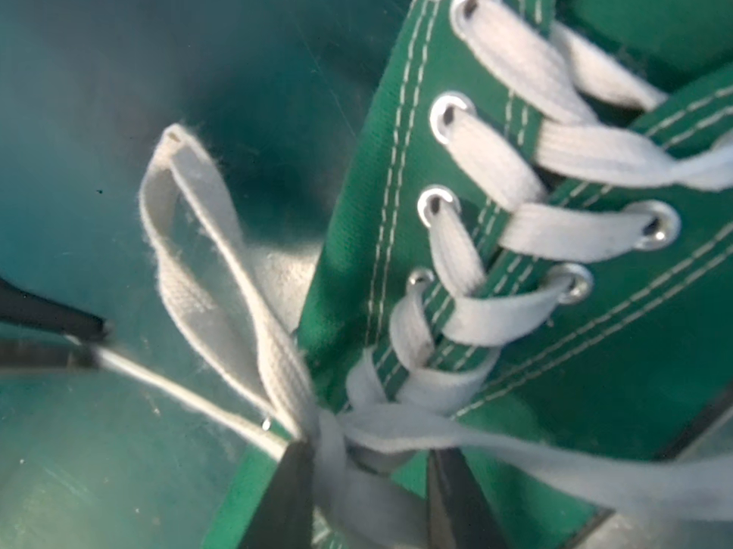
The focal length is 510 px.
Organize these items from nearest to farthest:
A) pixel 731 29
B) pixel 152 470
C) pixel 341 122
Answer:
pixel 731 29 < pixel 341 122 < pixel 152 470

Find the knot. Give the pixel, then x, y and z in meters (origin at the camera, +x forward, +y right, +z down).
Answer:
[335, 439], at (0.098, -0.006, 0.026)

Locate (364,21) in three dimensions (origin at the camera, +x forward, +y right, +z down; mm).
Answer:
(128, -1, -64)

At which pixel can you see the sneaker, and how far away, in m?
(653, 110), 0.071 m

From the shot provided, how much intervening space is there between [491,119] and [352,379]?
0.055 meters

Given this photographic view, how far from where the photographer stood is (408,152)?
94 mm

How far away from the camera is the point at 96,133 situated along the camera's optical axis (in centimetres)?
19.4

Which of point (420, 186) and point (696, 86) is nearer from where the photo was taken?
point (696, 86)

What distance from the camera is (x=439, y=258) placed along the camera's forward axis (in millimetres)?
93

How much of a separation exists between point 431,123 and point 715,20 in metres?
0.043

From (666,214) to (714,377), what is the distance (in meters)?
0.029

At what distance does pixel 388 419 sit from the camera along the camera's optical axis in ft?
0.324

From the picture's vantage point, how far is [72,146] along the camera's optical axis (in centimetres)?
20.3

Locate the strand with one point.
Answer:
[195, 401]

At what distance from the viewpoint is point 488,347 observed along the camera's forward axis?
0.093 meters

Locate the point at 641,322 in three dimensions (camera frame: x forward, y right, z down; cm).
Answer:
(9.1, 4.6, 0.7)

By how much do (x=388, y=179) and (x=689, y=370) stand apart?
0.194 feet

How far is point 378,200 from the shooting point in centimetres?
10.0

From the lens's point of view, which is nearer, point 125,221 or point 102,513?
point 125,221

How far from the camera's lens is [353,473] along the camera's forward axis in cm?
10.0
